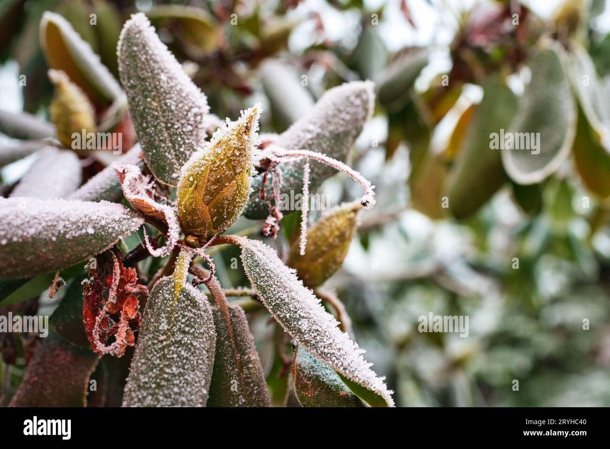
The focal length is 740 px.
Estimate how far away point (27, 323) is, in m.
0.229
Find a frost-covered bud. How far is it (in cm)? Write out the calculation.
Position in the image: (219, 179)
Edge pixels: (188, 244), (256, 103)
Apparent size = √((256 - 188)² + (244 - 103)²) = 157 px
Real size ≈ 3.5 cm
Distance = focal length × real size / apparent size = 740 × 3.5 / 157 = 16.5 cm
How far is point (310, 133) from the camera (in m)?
0.202
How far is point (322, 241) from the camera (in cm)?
21.1
